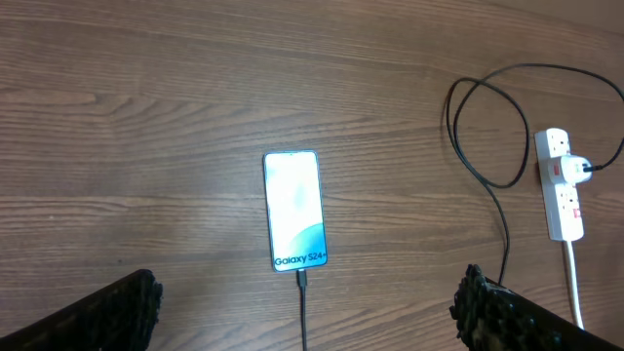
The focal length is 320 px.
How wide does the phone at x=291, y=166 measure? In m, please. Around 0.072 metres, I'd say.
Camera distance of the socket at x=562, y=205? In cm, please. Depth: 56.6 centimetres.
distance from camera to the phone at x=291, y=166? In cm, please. The depth is 43.3 centimetres.
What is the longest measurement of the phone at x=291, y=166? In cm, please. 15.7 centimetres or so.
